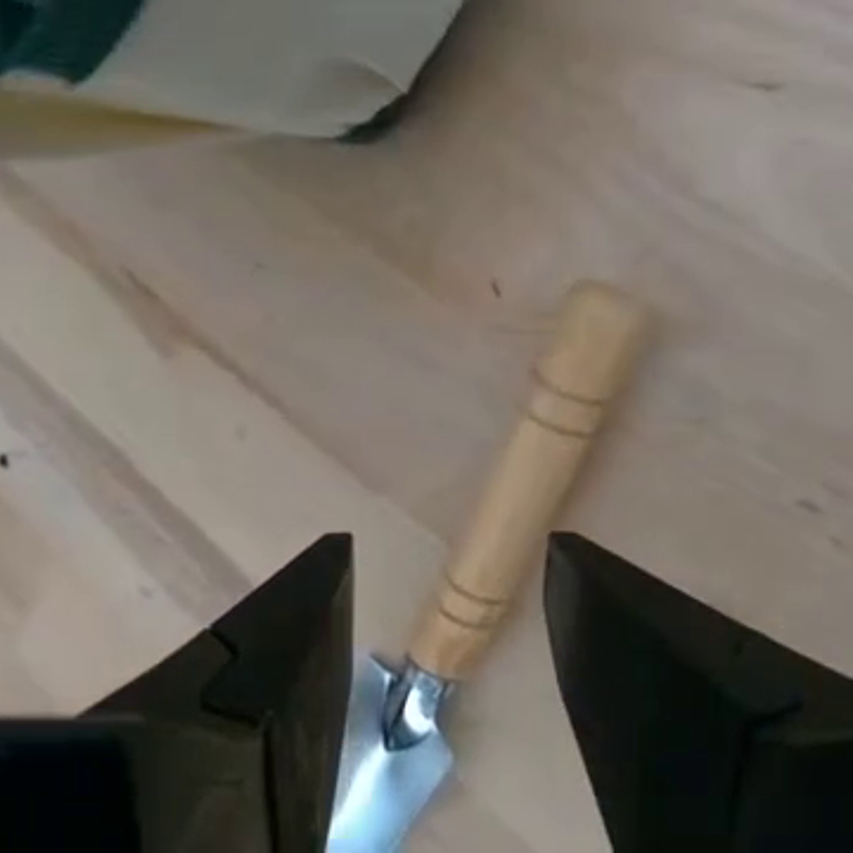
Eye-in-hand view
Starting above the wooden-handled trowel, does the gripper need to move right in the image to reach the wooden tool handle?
yes
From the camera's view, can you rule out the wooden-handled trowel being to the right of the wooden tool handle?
yes
